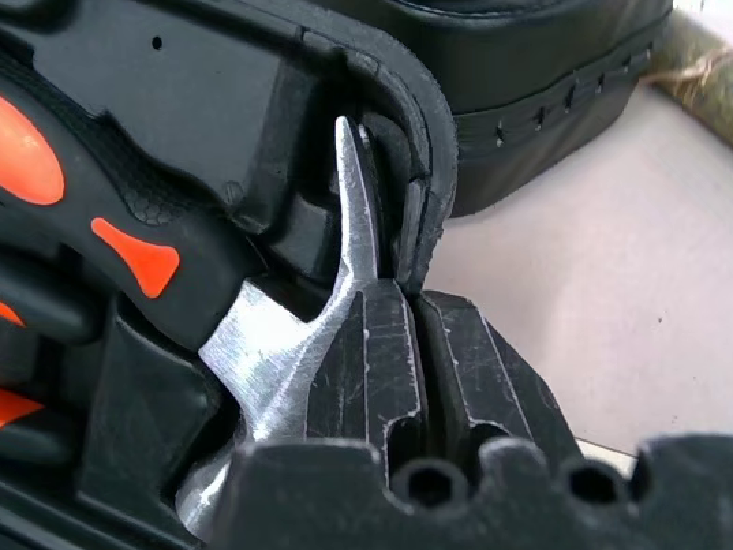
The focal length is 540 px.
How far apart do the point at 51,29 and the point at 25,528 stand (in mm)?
129

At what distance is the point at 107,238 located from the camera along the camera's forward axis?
13.0cm

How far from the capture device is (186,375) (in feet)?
0.437

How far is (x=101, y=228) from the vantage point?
13.0 cm

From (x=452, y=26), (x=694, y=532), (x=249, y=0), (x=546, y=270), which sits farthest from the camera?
(x=546, y=270)

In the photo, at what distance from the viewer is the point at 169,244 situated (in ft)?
0.417

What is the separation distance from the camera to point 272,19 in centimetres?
11.4

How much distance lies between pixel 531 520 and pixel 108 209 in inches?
4.54

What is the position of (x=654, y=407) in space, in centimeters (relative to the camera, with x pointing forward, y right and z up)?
(18.4, 10.0, -4.6)

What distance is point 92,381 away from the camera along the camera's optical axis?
0.511 feet

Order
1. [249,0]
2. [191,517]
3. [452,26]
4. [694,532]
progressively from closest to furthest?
[694,532]
[249,0]
[191,517]
[452,26]

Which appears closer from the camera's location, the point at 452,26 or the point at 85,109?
the point at 85,109

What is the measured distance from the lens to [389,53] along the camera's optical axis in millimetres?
111

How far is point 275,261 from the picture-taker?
0.132 meters

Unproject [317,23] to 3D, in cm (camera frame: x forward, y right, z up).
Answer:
(11.3, -1.0, 5.2)

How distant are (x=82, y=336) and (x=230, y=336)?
0.048 meters

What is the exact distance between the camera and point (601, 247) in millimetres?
234

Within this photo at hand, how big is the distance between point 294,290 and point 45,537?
3.82 inches

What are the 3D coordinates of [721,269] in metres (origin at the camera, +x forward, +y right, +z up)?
(0.225, 0.150, 0.002)

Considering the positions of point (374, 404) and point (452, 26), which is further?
point (452, 26)

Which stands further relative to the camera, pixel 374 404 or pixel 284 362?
pixel 284 362

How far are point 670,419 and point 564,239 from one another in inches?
3.46

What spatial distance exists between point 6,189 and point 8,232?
0.056 feet
